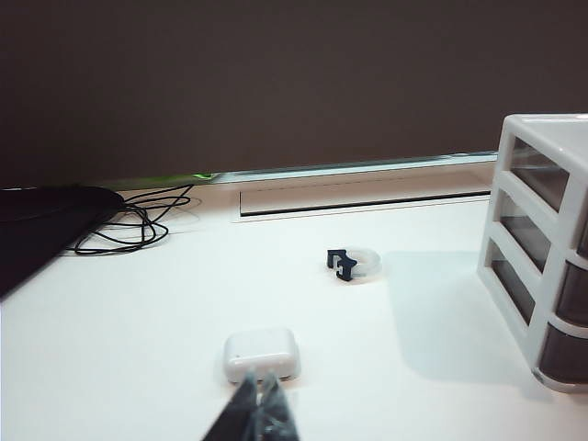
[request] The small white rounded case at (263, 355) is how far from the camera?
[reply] 308 mm.
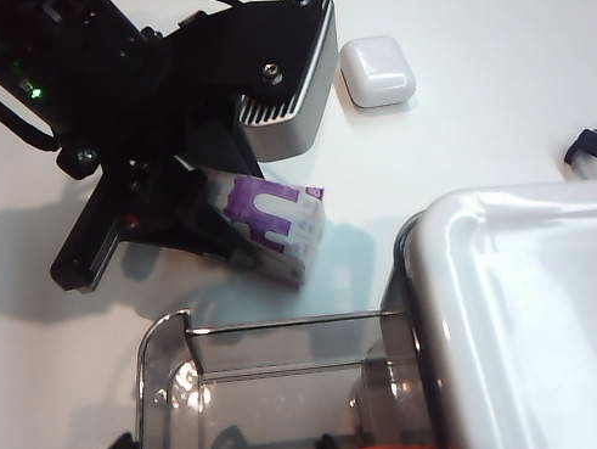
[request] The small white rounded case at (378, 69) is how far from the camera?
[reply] 373 mm.
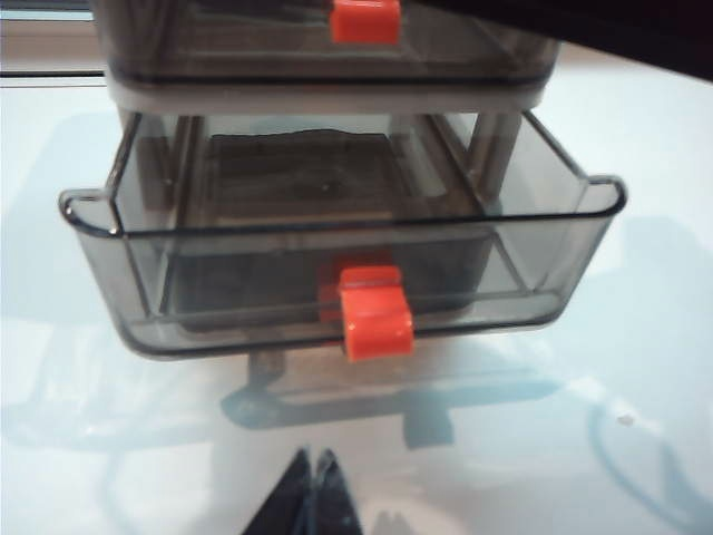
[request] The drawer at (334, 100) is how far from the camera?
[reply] 142 mm.
